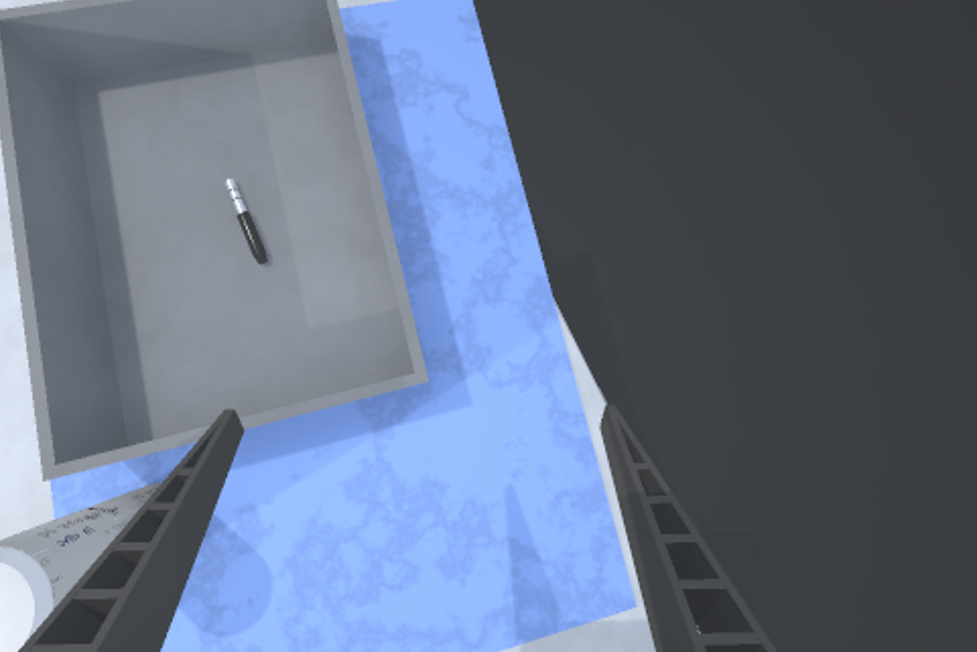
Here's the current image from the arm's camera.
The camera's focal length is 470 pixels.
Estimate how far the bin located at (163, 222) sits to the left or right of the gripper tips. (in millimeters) It's 213 millimeters to the left.
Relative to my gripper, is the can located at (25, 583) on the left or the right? Left for the can located at (25, 583).
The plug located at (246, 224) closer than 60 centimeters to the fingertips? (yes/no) Yes
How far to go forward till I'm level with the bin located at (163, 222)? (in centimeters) Roughly 23.7 centimeters.
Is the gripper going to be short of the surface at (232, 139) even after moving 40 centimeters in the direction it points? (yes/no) No
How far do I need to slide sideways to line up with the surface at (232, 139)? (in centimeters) About 16.8 centimeters to the left, I think.
